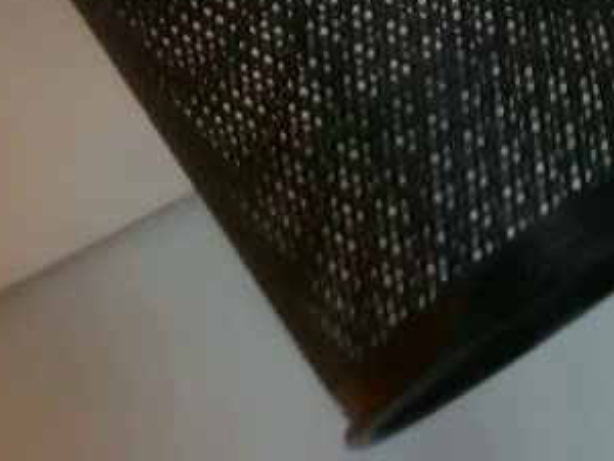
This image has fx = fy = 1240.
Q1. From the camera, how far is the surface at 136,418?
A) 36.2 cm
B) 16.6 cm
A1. A)

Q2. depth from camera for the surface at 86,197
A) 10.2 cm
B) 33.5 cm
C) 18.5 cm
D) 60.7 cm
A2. B)

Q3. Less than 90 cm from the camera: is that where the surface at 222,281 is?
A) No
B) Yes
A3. B)

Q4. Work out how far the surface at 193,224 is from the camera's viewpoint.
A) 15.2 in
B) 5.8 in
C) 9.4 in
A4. A)

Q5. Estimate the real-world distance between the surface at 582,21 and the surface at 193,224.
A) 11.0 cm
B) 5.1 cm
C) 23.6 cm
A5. C)

